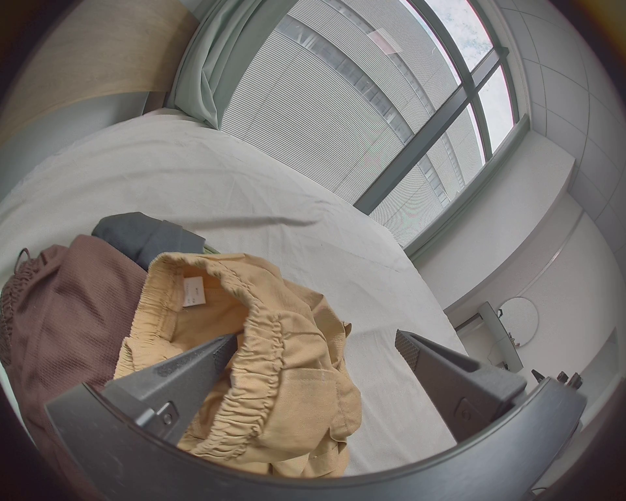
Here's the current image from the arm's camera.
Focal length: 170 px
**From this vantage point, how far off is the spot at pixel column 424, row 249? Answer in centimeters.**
About 183.7 cm from the camera.

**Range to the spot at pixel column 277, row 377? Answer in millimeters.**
I'd estimate 77 mm.

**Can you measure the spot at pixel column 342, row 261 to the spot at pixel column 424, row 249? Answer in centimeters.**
approx 184.1 cm

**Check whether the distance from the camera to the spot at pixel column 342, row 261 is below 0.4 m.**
No.

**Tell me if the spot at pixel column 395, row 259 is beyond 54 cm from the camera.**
Yes.

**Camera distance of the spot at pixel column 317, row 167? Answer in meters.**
It's about 1.140 m away.

